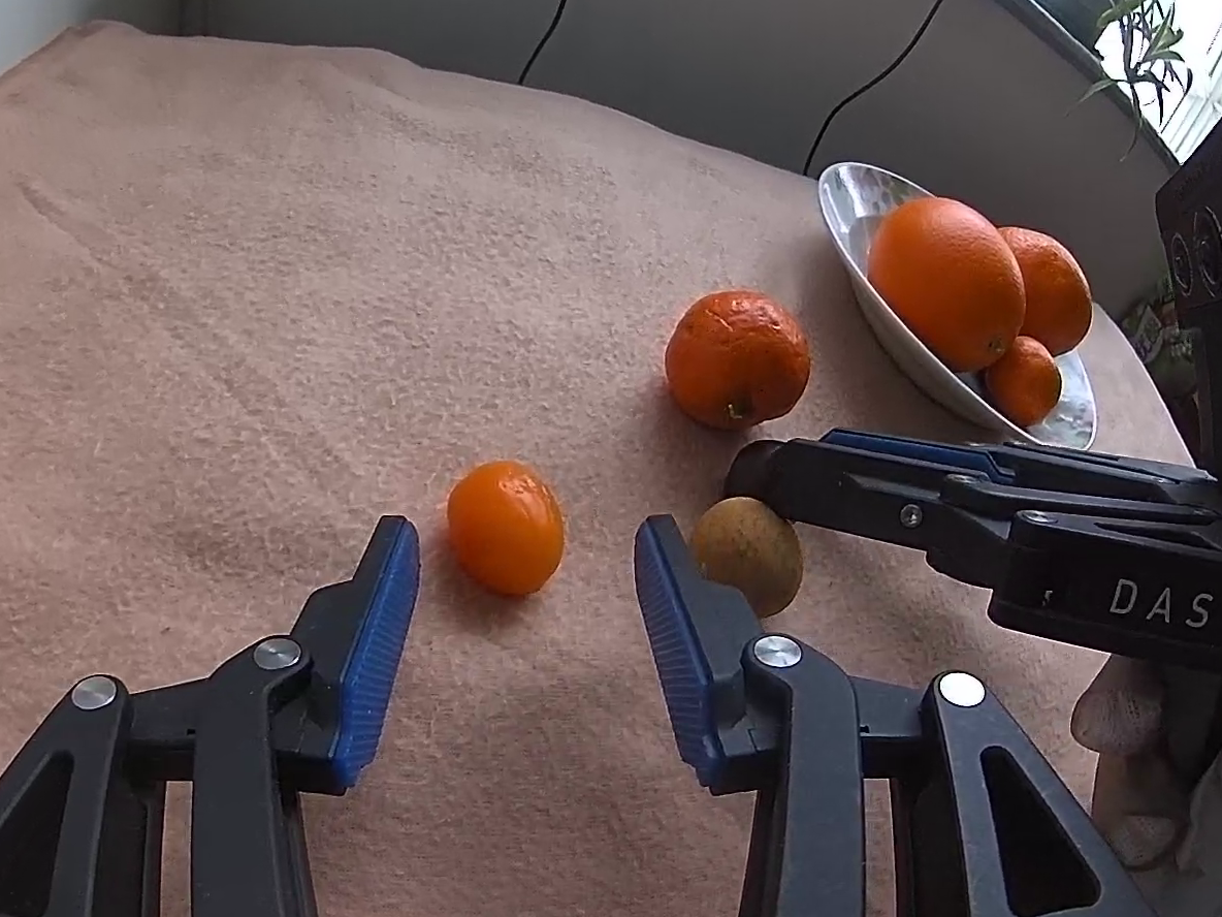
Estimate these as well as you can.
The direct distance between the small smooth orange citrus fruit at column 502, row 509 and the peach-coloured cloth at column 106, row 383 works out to 101 mm.
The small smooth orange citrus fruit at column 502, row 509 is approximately 24 mm in width.
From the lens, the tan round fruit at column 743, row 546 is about 132 mm away.
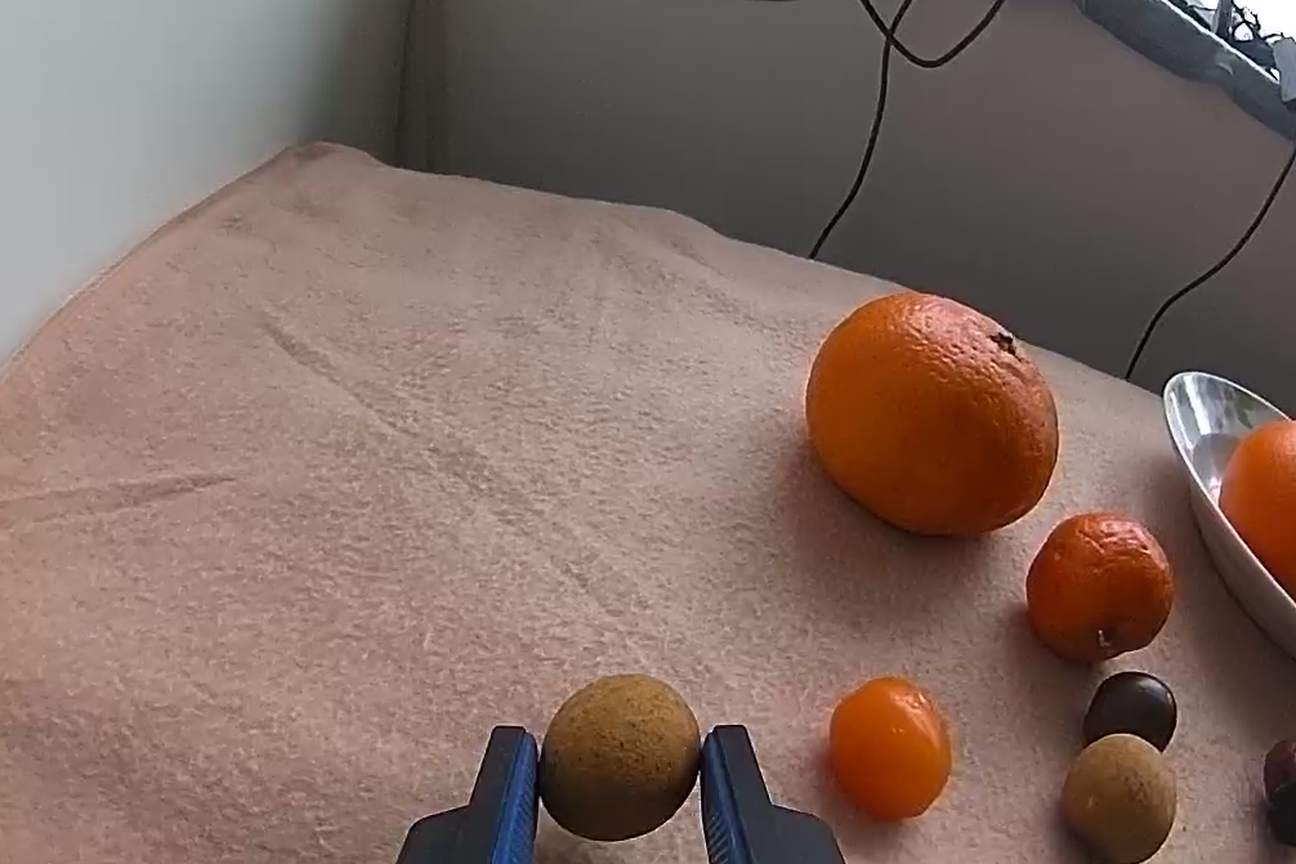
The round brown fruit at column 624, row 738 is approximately 23 mm in width.
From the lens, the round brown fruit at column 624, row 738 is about 113 mm away.
